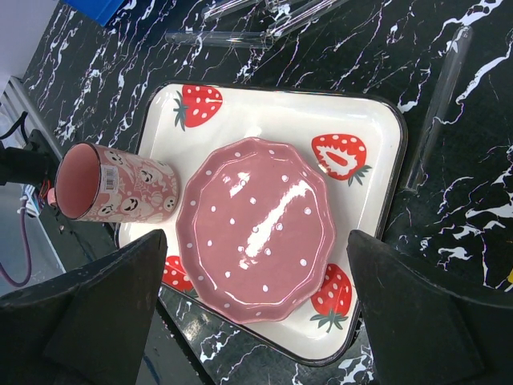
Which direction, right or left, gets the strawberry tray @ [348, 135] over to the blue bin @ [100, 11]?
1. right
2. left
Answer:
2.
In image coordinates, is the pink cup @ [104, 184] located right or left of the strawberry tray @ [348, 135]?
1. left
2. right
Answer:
1.
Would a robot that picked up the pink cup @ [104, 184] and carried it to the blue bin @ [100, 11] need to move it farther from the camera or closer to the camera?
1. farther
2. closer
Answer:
1.
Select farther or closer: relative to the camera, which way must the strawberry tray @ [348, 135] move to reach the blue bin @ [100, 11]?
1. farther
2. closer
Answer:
1.
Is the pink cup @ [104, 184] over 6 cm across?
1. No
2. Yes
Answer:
2.
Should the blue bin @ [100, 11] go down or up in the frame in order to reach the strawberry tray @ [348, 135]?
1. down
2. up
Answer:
1.
